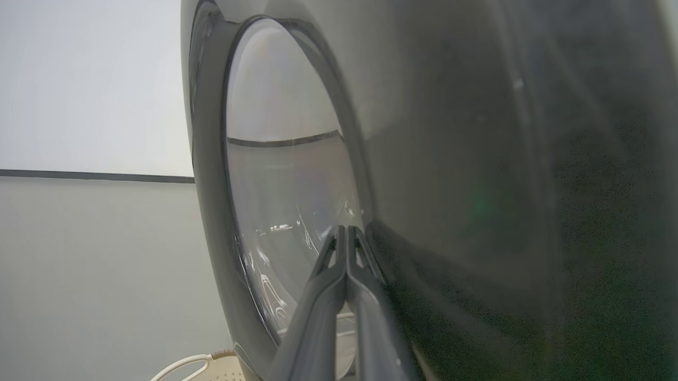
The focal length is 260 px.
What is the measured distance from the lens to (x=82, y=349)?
525mm

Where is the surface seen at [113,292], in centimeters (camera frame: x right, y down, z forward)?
(-60.1, 27.3, 67.5)

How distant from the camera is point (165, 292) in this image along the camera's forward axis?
27.36 inches

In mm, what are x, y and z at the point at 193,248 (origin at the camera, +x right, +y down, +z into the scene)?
(-489, 196, 876)

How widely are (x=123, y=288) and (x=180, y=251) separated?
0.188 metres

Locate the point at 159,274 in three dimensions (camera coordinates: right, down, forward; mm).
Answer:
(-526, 246, 753)

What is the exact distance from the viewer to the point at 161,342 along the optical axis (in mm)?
568

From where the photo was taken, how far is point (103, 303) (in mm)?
641

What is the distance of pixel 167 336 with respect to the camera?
1.905 ft

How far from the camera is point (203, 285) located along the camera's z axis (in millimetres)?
733

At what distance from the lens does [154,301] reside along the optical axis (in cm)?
66.7

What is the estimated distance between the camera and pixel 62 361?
1.619 feet

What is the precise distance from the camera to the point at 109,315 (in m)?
0.614
